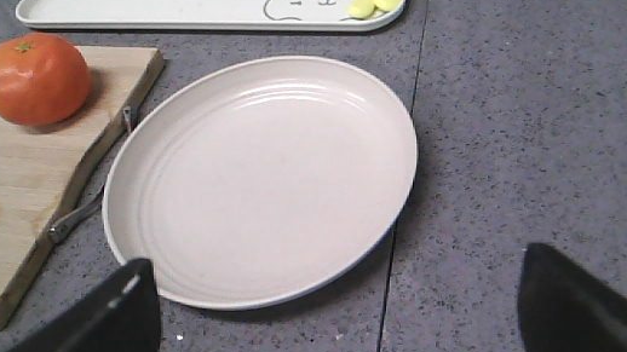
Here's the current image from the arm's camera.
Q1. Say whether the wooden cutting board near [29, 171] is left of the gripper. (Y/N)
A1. Y.

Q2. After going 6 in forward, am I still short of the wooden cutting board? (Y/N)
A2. Y.

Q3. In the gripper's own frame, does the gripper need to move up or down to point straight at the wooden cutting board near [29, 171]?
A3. Down.

